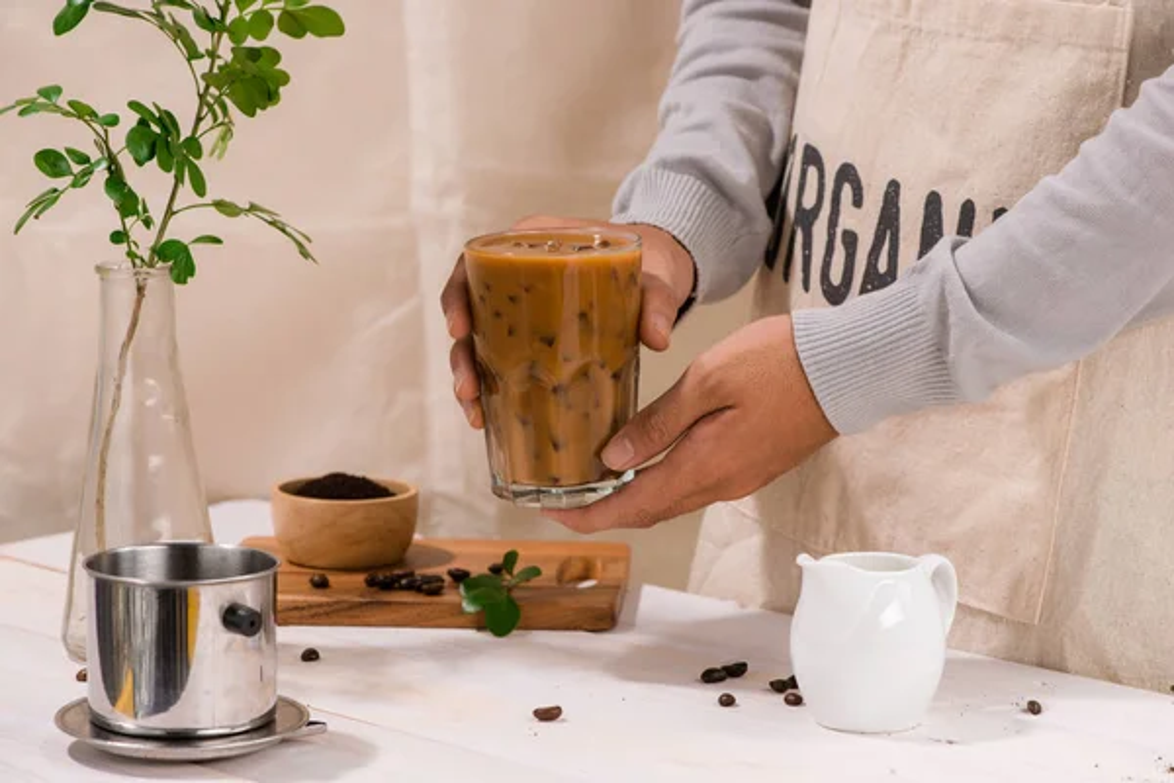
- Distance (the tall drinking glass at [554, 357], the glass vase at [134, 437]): 0.7 ft.
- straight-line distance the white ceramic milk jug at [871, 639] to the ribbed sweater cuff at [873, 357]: 0.5 ft.
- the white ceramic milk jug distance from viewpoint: 3.9 ft.
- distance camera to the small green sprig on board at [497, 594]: 4.5 ft.
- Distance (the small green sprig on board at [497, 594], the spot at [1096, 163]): 1.3 ft.
